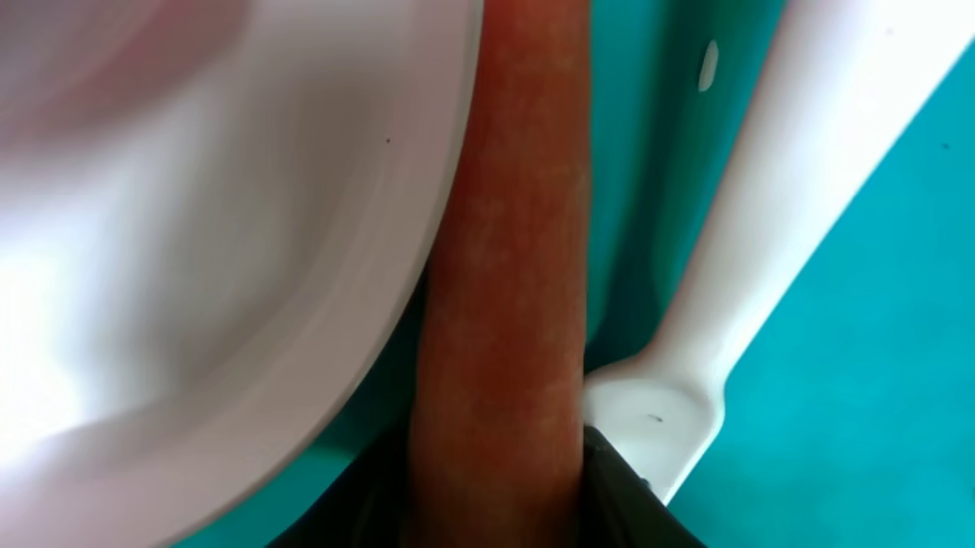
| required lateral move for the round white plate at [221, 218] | Left. |
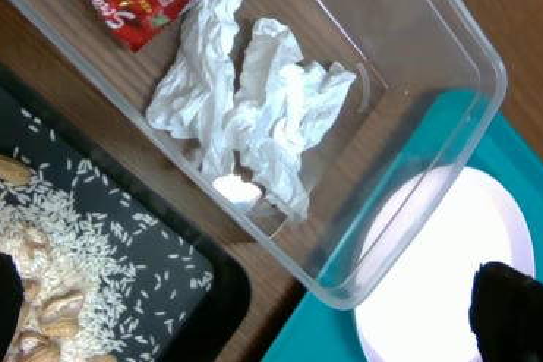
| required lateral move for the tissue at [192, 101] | Left. |
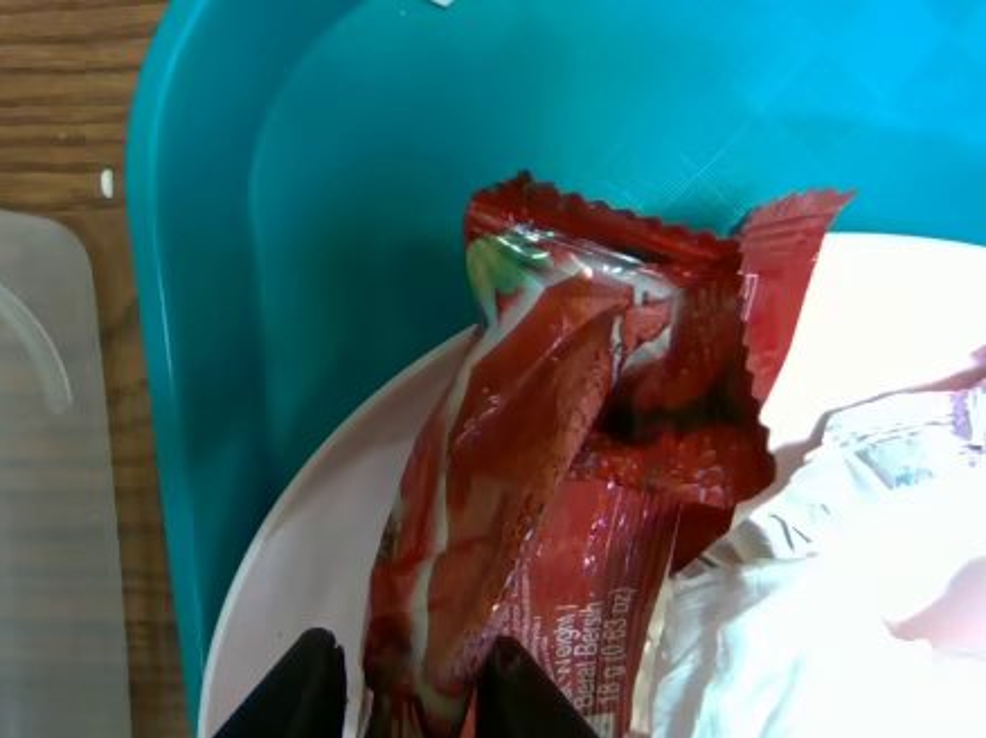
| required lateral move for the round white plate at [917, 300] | Right. |
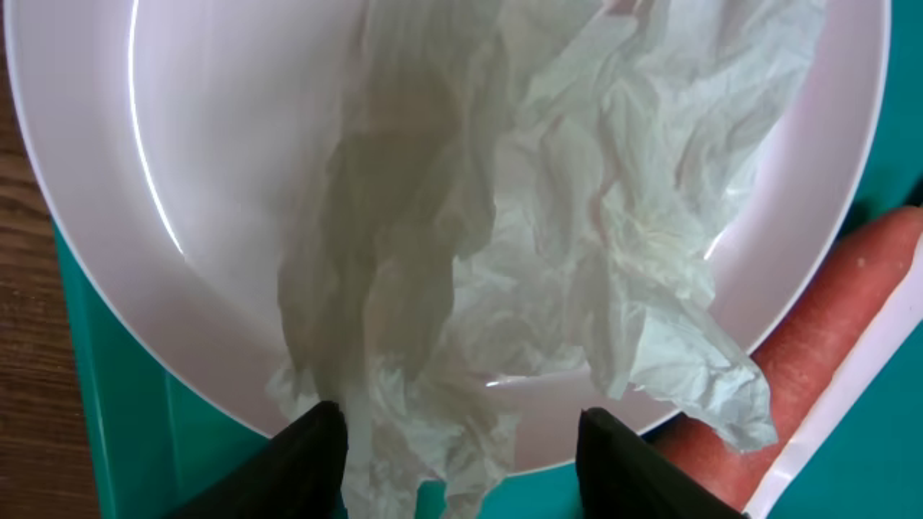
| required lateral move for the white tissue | Right. |
